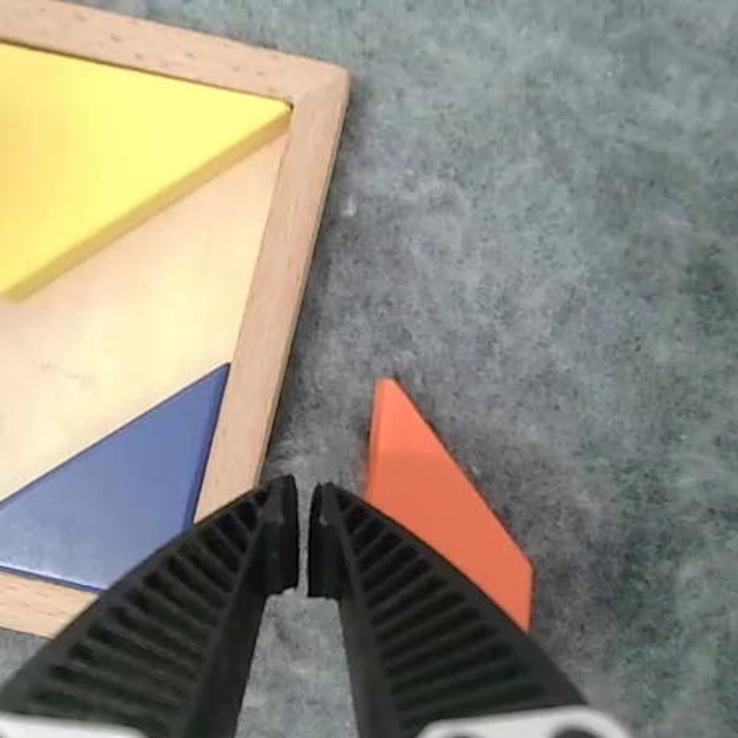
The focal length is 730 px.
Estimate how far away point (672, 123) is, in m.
0.158
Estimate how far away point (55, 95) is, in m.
0.147
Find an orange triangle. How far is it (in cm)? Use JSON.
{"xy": [418, 486], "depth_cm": 14.2}
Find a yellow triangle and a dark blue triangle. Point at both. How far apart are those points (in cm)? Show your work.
Yellow triangle: at (42, 153), depth ~ 14.6 cm
Dark blue triangle: at (106, 507), depth ~ 14.2 cm
Offset across the image ~ 7.1 cm
Depth offset = 14.6 - 14.2 = 0.4 cm
Distance = sqrt(offset across the image**2 + depth offset**2) = sqrt(7.1**2 + 0.4**2) = 7.1 cm
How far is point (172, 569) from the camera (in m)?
0.103
